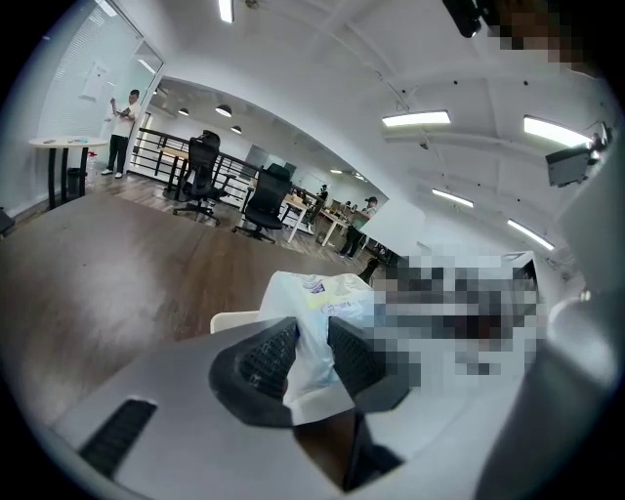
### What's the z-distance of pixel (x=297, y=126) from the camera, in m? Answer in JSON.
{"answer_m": 2.588}

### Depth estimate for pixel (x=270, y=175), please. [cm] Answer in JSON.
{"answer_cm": 190.3}

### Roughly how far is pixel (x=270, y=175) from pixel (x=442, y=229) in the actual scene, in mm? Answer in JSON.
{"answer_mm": 5374}

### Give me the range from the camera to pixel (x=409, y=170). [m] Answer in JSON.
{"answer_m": 4.077}

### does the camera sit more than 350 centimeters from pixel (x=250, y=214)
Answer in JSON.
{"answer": false}

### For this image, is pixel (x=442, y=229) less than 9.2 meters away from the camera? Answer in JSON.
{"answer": true}

